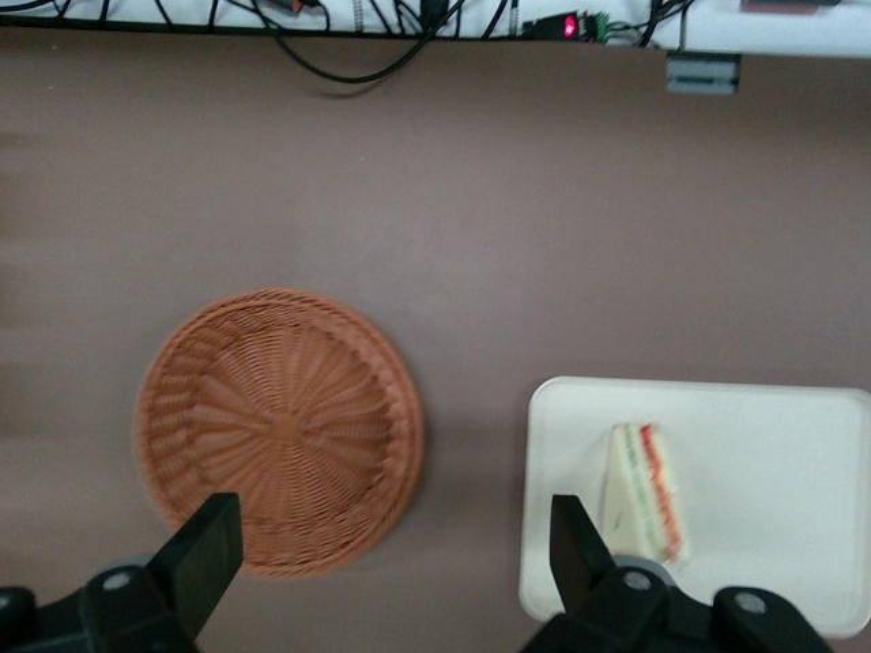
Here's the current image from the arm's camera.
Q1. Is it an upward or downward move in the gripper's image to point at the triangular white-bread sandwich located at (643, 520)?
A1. down

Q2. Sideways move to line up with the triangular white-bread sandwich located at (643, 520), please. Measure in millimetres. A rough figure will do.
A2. right 206 millimetres

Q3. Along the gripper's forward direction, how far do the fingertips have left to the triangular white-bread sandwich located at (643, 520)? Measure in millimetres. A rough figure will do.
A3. 305 millimetres

